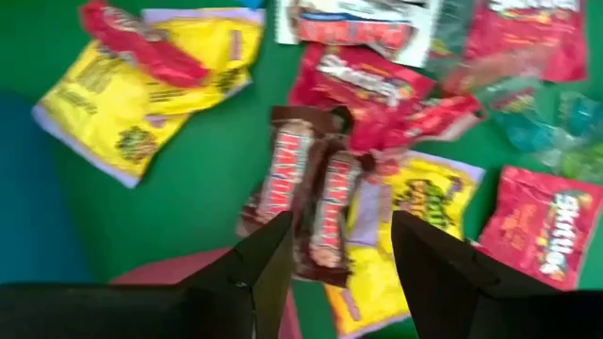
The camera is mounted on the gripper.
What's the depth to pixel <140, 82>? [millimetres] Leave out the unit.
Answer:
197
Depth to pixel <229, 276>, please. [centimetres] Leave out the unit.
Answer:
6.2
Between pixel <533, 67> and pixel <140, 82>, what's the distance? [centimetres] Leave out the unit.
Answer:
26.0
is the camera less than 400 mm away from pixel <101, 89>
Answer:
yes
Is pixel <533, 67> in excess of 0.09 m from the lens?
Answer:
yes
